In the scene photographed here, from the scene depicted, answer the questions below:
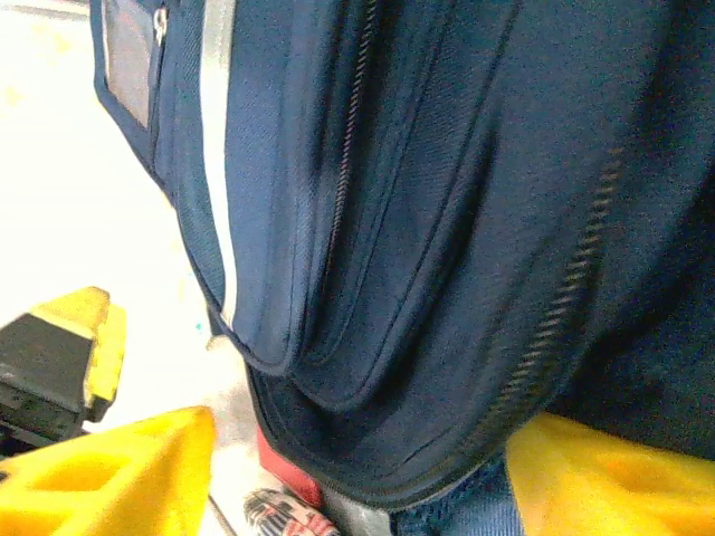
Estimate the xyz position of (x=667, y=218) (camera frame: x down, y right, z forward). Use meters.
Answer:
(-0.006, 0.042, 0.059)

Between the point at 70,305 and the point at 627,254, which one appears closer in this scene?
the point at 627,254

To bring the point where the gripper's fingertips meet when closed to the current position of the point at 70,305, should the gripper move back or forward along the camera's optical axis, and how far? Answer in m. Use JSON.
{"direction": "forward", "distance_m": 0.147}

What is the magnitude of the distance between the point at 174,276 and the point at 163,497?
0.634 meters

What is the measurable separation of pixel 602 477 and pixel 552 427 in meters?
0.017

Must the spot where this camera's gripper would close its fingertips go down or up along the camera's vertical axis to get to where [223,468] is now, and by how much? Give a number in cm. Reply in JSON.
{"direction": "down", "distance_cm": 21.4}

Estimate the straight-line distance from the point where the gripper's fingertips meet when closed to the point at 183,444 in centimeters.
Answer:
3.6

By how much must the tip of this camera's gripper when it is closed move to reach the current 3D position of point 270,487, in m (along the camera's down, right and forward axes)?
(0.166, -0.082, 0.297)

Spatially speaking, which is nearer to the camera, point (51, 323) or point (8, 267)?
point (51, 323)

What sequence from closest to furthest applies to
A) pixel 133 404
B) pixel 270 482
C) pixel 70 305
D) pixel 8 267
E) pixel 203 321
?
pixel 70 305
pixel 270 482
pixel 203 321
pixel 8 267
pixel 133 404

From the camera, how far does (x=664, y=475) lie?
6.7 centimetres

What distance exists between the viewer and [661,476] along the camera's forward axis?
68 mm

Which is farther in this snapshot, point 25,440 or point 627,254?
point 25,440

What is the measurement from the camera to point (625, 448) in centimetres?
7.2

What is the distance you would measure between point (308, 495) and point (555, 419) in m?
0.260

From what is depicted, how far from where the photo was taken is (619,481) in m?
0.069

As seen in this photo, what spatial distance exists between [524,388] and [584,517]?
0.020m

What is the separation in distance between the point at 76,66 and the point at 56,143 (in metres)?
0.110

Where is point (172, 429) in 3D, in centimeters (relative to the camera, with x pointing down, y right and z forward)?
(3.0, -3.4, 7.8)

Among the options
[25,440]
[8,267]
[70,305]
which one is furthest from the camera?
[8,267]

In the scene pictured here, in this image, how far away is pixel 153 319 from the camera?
639 millimetres

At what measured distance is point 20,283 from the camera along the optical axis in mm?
553

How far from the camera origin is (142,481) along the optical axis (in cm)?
6.4

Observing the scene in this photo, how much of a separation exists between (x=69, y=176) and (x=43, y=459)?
63.5 centimetres

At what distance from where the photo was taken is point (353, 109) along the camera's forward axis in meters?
0.080

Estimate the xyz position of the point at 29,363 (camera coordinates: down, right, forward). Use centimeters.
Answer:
(5.0, -16.8, 21.9)

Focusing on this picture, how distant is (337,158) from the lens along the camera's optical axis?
8.5cm
